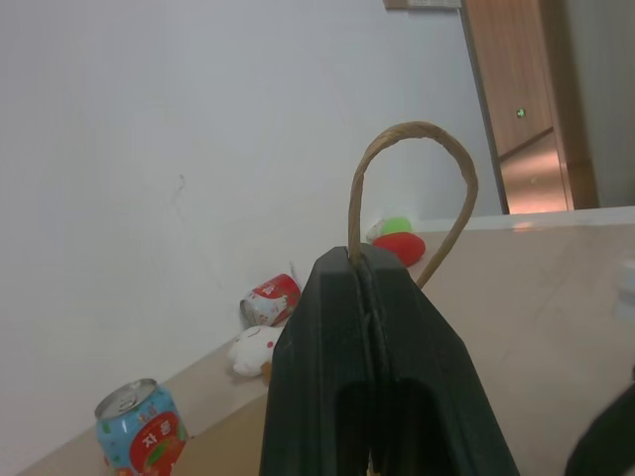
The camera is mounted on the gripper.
Operator: Say the depth of the surface at (232, 275).
a. 153 millimetres b. 309 millimetres c. 623 millimetres
Robot: c. 623 millimetres
Operator: If I drew a straight line from the surface at (339, 87) to the surface at (232, 275), how long would it be?
a. 454 millimetres b. 930 millimetres
Robot: a. 454 millimetres
Operator: The surface at (352, 105) and the surface at (375, 266): distance?
a. 326 millimetres b. 808 millimetres c. 1271 millimetres d. 513 millimetres
Robot: b. 808 millimetres
Operator: Looking at this photo, what's the depth of the surface at (195, 194)?
a. 1027 millimetres b. 1748 millimetres c. 603 millimetres
Robot: c. 603 millimetres
Operator: Estimate the camera's range to the surface at (339, 87).
a. 812 millimetres b. 1309 millimetres
Robot: a. 812 millimetres
Operator: How much is the distance from the surface at (438, 317) to the surface at (357, 248)?
a. 43 millimetres b. 25 millimetres
Robot: b. 25 millimetres
Operator: i need the depth for the surface at (352, 105)
a. 1663 millimetres b. 827 millimetres c. 3342 millimetres d. 6718 millimetres
Robot: b. 827 millimetres
Operator: i need the depth for the surface at (375, 266)
a. 134 millimetres b. 77 millimetres c. 44 millimetres
Robot: b. 77 millimetres
